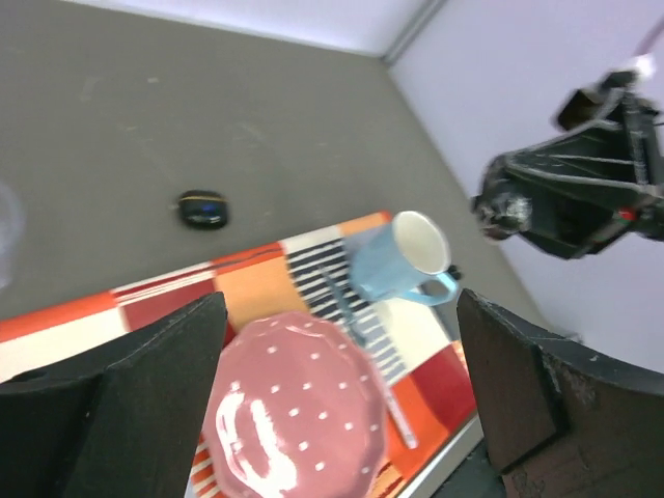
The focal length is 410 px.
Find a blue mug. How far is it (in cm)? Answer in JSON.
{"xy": [399, 265], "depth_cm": 44.2}
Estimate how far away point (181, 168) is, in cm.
46.7
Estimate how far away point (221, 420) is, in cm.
34.8
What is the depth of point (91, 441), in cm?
7.2
